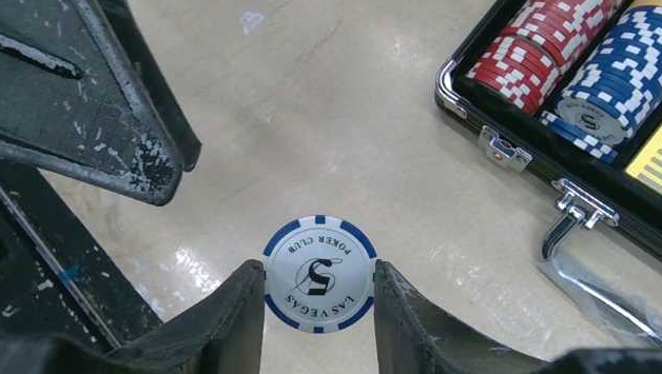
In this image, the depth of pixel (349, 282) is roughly 150 millimeters.
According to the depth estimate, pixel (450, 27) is 284 millimeters from the camera.
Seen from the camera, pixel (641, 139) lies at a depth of 226 millimeters.
